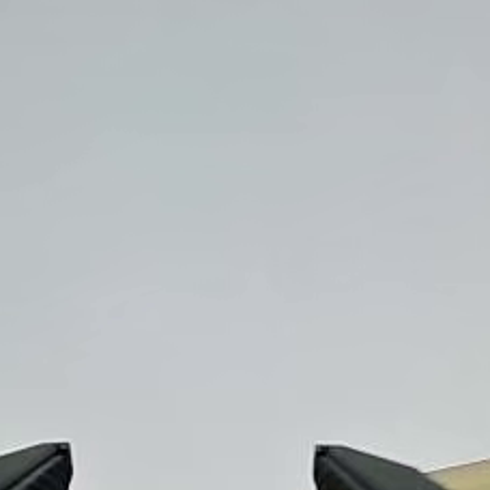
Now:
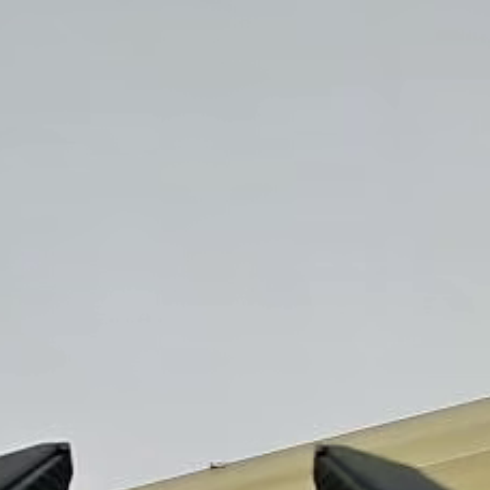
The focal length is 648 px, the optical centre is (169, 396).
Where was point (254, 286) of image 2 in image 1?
[294, 336]
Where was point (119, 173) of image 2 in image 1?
[167, 224]
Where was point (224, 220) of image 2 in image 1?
[266, 271]
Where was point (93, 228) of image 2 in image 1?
[140, 276]
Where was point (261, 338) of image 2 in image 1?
[299, 386]
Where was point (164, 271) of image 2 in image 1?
[206, 319]
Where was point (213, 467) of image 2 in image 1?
out of view
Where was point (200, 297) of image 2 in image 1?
[241, 344]
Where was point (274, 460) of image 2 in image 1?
out of view
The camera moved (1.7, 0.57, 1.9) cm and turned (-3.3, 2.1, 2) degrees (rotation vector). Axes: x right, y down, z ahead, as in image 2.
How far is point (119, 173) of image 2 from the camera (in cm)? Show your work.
In image 1: (167, 224)
Lens distortion: small
Without the rotation = (167, 224) rotated by (3.3, -2.1, -2) degrees = (136, 184)
Parallax in x = 136 − 119 = 17 px
Pixels from centre = 136 − 169 = -33 px
Depth = (focal length × move right − pixels from centre × move ahead) / parallax = (648 × 1.7 − (-33) × 1.9) / 17 = (1101.6 − (-62.7)) / 17 = 1164.3 / 17 = 68.5 cm
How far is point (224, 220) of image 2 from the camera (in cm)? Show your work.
In image 1: (266, 271)
Lens distortion: small
Without the rotation = (266, 271) rotated by (3.3, -2.1, -2) degrees = (238, 230)
Parallax in x = 238 − 224 = 14 px
Pixels from centre = 238 − 169 = 69 px
Depth = (focal length × move right − pixels from centre × move ahead) / parallax = (648 × 1.7 − 69 × 1.9) / 14 = (1101.6 − 131.1) / 14 = 970.5 / 14 = 69.3 cm
